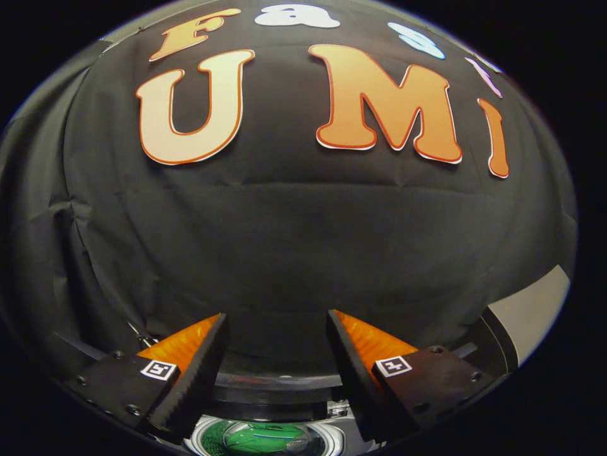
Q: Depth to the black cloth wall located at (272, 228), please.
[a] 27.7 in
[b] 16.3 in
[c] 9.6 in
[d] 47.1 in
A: [b]
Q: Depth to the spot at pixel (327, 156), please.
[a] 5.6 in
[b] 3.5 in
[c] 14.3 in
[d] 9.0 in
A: [c]
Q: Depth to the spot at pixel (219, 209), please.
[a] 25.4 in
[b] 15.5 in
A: [b]
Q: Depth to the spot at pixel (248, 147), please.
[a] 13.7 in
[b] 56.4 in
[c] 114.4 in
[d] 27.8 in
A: [a]
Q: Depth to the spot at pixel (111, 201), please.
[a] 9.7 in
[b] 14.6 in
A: [b]
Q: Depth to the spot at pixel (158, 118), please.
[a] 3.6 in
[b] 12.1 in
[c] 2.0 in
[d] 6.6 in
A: [b]
